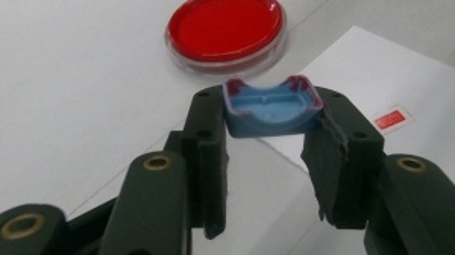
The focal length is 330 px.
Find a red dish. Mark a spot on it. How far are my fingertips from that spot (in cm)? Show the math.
Where the fingertips would meet: pixel (258, 131), depth ≈ 10.8 cm
Red dish: pixel (226, 25), depth ≈ 21.3 cm
Forward = object depth − fingertip depth = 21.3 − 10.8 = 10.5 cm
Right of the fingertips ≈ -1.6 cm
Down from the fingertips ≈ -7.4 cm
Straight-line distance = √(forward² + right² + down²) = √(10.5² + (-1.6)² + (-7.4)²) = 12.9 cm
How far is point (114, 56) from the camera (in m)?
0.229
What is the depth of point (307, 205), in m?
0.148
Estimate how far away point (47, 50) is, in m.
0.243
